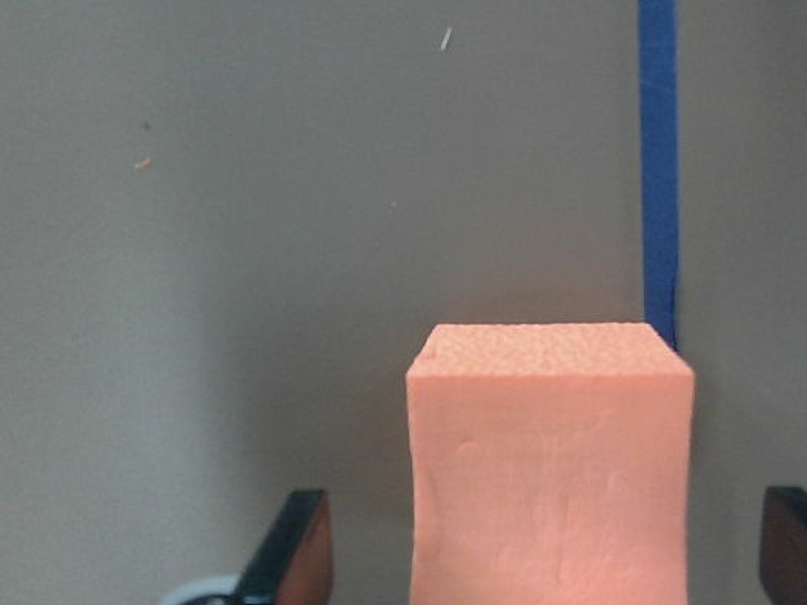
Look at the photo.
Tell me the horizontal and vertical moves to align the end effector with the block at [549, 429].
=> Right by 0.0 centimeters, up by 2.2 centimeters.
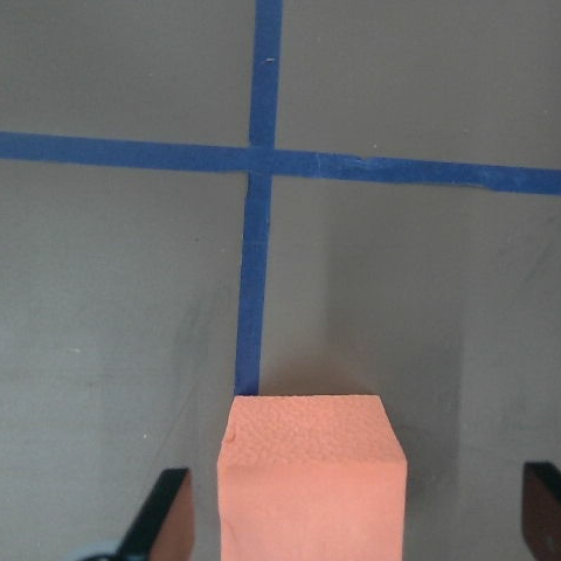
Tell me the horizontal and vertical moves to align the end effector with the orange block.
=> Left by 1.2 centimeters, up by 0.0 centimeters.
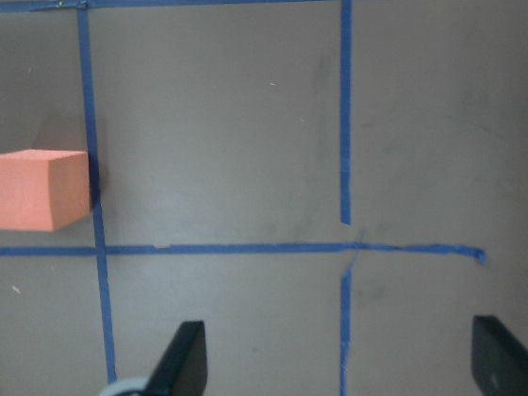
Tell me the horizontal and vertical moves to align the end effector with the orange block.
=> Left by 23.2 centimeters, up by 2.5 centimeters.
